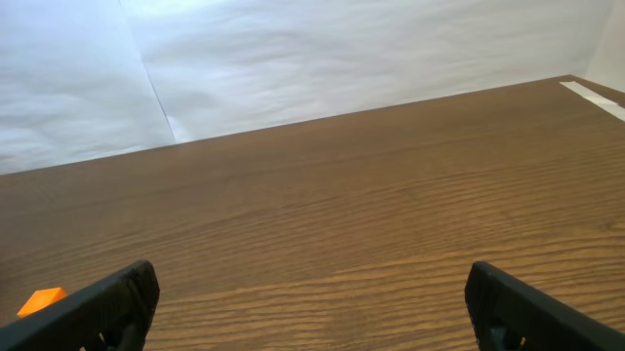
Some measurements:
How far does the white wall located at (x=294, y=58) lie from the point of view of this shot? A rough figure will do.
around 57 cm
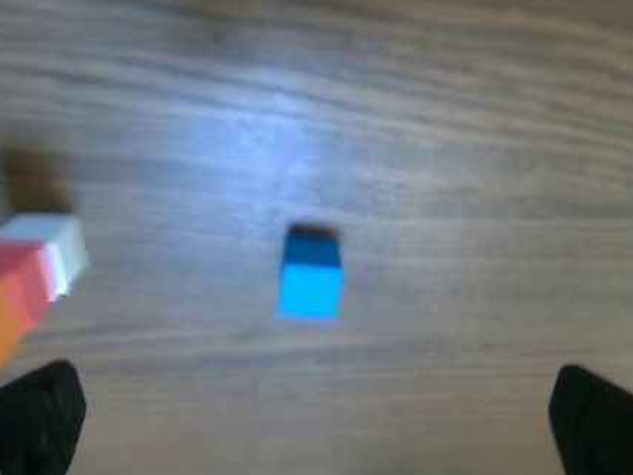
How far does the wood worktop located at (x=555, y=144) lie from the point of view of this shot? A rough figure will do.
around 21 cm
